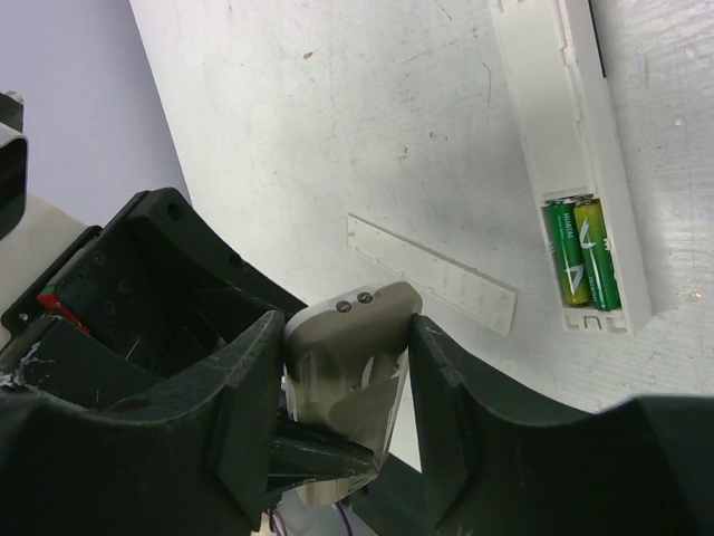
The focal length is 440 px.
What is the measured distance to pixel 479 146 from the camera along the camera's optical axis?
0.224 meters

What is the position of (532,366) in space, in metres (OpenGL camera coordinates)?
(0.098, -0.055, -0.241)

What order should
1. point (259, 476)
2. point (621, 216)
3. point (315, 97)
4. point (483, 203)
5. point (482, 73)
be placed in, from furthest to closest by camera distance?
point (315, 97), point (483, 203), point (482, 73), point (621, 216), point (259, 476)

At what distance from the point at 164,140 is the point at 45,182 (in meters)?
0.174

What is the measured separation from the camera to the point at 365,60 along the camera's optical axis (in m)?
0.269

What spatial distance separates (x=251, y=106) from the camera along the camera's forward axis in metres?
0.407

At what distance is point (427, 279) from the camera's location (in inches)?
11.29

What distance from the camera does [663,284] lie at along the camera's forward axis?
175 millimetres

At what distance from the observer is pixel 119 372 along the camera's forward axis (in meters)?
0.135

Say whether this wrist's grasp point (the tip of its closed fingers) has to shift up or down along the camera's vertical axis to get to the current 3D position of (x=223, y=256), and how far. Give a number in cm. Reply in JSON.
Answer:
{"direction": "up", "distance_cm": 2.3}

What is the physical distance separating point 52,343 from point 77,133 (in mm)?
616

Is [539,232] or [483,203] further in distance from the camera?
[483,203]

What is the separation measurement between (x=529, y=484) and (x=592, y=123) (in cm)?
14.4

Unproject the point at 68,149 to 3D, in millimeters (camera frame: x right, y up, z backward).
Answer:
(-401, 165, -610)

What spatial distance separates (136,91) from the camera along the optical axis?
65.3 cm

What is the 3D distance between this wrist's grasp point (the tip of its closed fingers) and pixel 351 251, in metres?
0.204

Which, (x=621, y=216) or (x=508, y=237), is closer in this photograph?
(x=621, y=216)

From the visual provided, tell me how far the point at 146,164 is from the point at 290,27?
0.445m

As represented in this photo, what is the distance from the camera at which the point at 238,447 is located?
0.279 ft

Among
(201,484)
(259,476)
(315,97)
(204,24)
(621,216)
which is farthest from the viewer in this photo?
(204,24)

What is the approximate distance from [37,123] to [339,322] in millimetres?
657

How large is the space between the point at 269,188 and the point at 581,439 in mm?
413

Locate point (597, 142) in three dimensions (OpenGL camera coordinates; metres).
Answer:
(0.089, 0.045, -0.159)

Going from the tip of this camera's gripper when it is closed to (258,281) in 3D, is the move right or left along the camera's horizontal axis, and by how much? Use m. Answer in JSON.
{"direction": "left", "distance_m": 0.038}

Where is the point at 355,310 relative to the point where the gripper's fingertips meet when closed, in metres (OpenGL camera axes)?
(0.003, 0.005, 0.014)

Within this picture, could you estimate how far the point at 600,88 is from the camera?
0.528 feet

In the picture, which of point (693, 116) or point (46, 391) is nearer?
point (46, 391)
